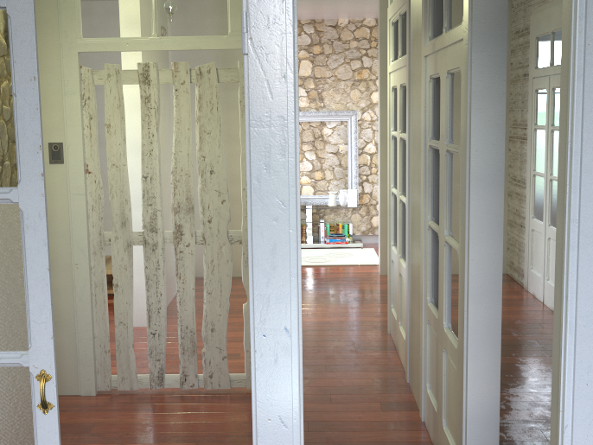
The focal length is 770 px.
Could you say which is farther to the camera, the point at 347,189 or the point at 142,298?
the point at 347,189

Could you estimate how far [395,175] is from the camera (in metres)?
5.95

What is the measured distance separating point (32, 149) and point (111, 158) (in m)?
2.91

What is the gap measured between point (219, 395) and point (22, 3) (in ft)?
11.4

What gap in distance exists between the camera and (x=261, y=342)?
1.96 m

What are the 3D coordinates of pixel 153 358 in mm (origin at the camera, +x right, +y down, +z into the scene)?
(-926, 878, 4955)

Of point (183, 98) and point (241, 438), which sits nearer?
point (241, 438)

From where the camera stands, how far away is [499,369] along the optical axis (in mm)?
3208

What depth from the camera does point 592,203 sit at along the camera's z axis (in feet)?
6.24

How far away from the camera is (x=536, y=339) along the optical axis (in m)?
6.03

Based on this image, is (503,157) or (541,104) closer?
(503,157)

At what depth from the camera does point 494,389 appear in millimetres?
3219

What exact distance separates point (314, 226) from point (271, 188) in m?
8.54

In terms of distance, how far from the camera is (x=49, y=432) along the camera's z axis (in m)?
2.01

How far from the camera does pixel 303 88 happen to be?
10172 mm

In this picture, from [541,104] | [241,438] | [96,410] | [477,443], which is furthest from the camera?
[541,104]

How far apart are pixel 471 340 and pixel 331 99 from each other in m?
7.32

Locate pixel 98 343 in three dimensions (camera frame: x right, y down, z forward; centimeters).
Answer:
(-128, 78, 494)

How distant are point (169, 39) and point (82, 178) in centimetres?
102

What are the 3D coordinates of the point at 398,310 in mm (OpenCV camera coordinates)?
(748, 649, 5656)

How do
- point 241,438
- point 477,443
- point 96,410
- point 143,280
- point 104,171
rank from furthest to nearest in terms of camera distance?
point 104,171
point 143,280
point 96,410
point 241,438
point 477,443

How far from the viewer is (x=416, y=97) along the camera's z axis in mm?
4560

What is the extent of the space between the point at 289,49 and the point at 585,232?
0.86 meters
